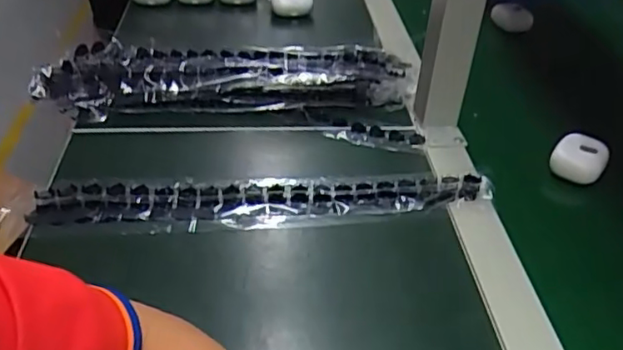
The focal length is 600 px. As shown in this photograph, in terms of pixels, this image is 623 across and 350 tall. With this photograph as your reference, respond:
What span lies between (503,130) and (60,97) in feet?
1.950

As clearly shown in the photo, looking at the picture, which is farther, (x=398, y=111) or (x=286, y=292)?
(x=398, y=111)

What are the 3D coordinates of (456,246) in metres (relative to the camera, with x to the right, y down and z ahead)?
(0.118, 0.058, 0.488)

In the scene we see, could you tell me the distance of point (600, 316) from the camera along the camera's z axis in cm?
78.4

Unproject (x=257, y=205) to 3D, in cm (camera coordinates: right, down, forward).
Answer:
(-4.6, 2.6, 50.6)

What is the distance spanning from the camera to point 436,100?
2.047 ft

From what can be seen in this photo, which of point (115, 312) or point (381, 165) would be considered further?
point (381, 165)

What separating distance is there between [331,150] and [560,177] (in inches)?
8.85

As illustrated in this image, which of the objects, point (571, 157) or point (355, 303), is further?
point (571, 157)

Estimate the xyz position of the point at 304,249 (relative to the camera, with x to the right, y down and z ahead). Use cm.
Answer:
(-0.6, 6.0, 47.8)

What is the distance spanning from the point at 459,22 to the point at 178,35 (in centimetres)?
43.5

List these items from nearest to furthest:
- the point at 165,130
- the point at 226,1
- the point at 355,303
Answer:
the point at 355,303, the point at 165,130, the point at 226,1

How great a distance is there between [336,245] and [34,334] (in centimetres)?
26.9

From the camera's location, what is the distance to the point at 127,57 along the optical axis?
640 millimetres

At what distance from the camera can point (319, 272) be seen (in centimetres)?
46.1

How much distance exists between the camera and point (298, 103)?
0.634m

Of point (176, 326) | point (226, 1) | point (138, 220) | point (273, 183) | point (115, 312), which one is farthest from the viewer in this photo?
point (226, 1)

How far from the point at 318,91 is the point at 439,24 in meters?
0.146

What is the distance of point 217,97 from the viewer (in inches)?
24.64

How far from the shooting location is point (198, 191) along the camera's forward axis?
0.515 meters

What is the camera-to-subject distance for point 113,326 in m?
0.291

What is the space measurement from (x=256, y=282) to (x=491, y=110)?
518mm

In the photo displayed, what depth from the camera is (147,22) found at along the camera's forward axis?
85.9cm
